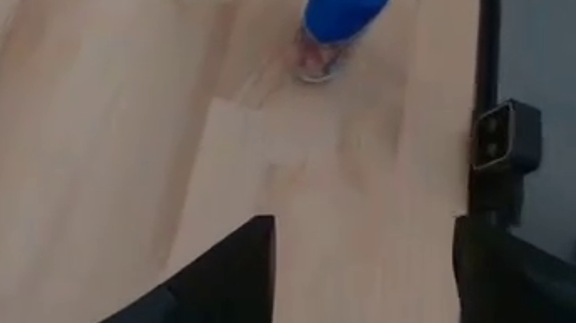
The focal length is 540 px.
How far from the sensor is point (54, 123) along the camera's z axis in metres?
0.354

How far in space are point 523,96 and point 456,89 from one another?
1.199m

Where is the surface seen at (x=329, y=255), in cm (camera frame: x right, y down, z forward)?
(2.8, 6.3, 36.7)

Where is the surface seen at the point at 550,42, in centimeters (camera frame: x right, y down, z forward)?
(79.5, -36.1, 158.4)

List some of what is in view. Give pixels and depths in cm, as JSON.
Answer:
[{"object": "blue bottle", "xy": [344, 2], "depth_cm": 32.3}]

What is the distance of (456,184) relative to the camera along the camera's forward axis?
1.328 ft

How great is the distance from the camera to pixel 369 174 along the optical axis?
39.1 cm

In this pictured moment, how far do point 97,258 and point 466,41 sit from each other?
0.331 m

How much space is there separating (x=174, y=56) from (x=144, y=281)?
0.511 ft

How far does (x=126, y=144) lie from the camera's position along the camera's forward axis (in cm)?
36.0

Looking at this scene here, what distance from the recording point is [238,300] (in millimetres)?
76

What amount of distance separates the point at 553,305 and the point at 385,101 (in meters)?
0.353

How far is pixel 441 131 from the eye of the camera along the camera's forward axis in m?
0.416

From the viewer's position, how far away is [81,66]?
0.369m

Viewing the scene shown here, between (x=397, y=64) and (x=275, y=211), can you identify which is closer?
(x=275, y=211)

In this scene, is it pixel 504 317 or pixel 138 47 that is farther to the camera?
pixel 138 47

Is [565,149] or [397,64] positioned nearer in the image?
[397,64]

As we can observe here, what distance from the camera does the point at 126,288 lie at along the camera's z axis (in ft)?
1.095
